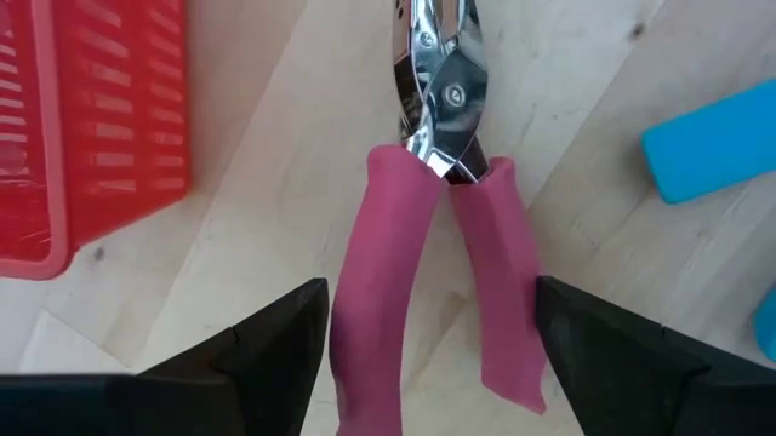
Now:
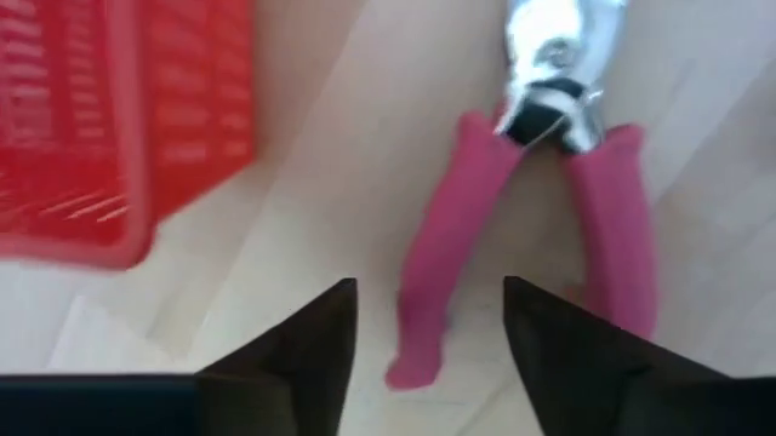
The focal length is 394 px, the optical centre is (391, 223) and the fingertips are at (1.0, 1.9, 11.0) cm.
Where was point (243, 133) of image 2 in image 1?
[176, 171]
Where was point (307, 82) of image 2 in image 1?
[235, 124]
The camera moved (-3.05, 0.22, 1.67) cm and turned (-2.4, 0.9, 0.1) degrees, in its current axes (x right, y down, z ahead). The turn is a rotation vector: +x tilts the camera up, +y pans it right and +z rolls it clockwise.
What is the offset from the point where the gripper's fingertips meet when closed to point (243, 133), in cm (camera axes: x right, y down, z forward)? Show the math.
Same point in image 1: (176, 171)
Lens distortion: small
Corrected for the turn = (176, 171) rotated by (2.4, -0.9, -0.1) degrees = (166, 154)
Parallax in x = 166 - 243 = -77 px
Pixels from centre = 166 - 391 = -225 px
Depth = (focal length * move right - pixels from centre * move ahead) / parallax = (394 * (-3.05) - (-225) * 1.67) / (-77) = (-1201.7 - (-375.75)) / (-77) = -825.95 / (-77) = 10.7 cm
Right of the camera = (x - centre x) * depth / focal length = (243 - 391) * 10.7 / 394 = -4.0 cm
Down from the camera = (y - centre y) * depth / focal length = (133 - 223) * 10.7 / 394 = -2.4 cm
Offset = (right, down, depth) - fingertips = (-4.0, -2.4, 10.7) - (1.0, 1.9, 11.0) = (-5.0, -4.3, -0.3) cm
Between the fingers? no
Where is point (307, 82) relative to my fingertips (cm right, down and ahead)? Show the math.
Same point in image 1: (235, 124)
Lens distortion: small
Corrected for the turn = (235, 124) rotated by (2.4, -0.9, -0.1) degrees = (226, 106)
Parallax in x = 226 - 307 = -81 px
Pixels from centre = 226 - 391 = -165 px
Depth = (focal length * move right - pixels from centre * move ahead) / parallax = (394 * (-3.05) - (-165) * 1.67) / (-81) = (-1201.7 - (-275.55)) / (-81) = -926.15 / (-81) = 11.4 cm
Right of the camera = (x - centre x) * depth / focal length = (307 - 391) * 11.4 / 394 = -2.4 cm
Down from the camera = (y - centre y) * depth / focal length = (82 - 223) * 11.4 / 394 = -4.1 cm
Offset = (right, down, depth) - fingertips = (-2.4, -4.1, 11.4) - (1.0, 1.9, 11.0) = (-3.4, -6.0, 0.4) cm
Between the fingers? no
